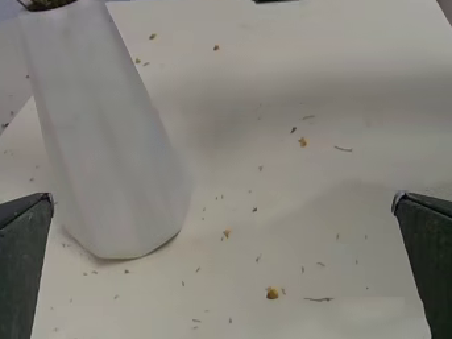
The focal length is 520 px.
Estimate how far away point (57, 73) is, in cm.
24.2
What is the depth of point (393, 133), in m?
0.343
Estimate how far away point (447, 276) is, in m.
0.086
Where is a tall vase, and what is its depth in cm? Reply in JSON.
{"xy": [124, 186], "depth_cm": 27.1}
